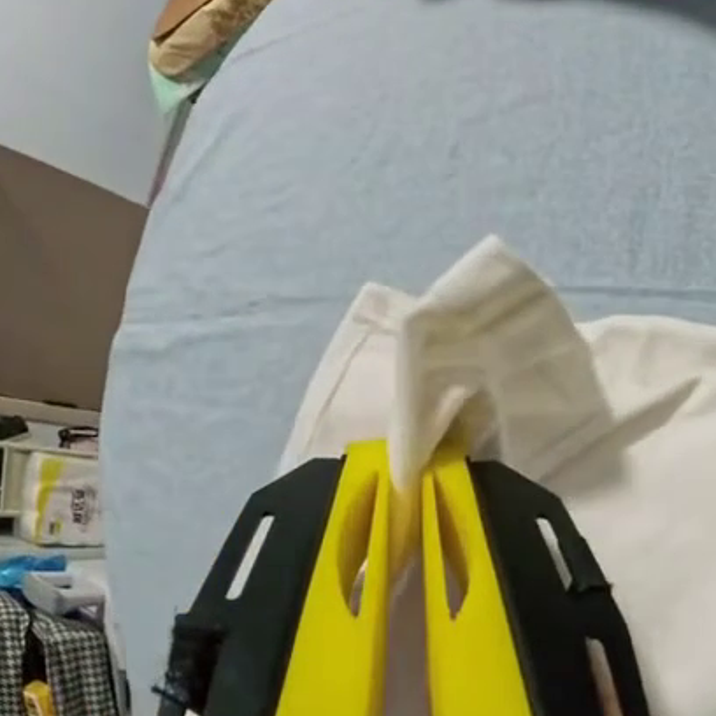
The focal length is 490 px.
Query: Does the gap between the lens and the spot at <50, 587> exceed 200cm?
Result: No.
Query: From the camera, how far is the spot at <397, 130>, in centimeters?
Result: 34.6cm.
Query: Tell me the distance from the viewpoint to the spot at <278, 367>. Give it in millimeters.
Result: 339mm.
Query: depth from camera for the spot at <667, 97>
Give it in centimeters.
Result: 23.4cm.
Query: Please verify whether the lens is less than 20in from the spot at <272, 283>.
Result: Yes.
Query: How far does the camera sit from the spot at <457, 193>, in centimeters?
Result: 29.4cm.
